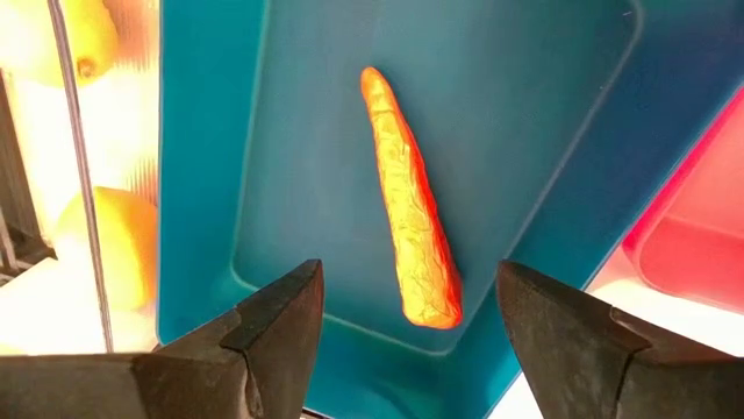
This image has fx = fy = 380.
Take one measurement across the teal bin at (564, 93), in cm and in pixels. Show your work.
True size ~ 19.8 cm
Opposite edges: (161, 209), (642, 209)
Apparent size = 642 - 161 = 481 px
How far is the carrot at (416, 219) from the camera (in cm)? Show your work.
True size ~ 12.9 cm
Opposite edges: (392, 91), (437, 327)
Apparent size = sqrt((437 - 392)**2 + (327 - 91)**2) = 240 px
Depth = focal length * true size / apparent size = 380 * 12.9 / 240 = 20.4 cm
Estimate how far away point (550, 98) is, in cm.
18.4
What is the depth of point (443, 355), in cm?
26.7
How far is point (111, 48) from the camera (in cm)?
18.8
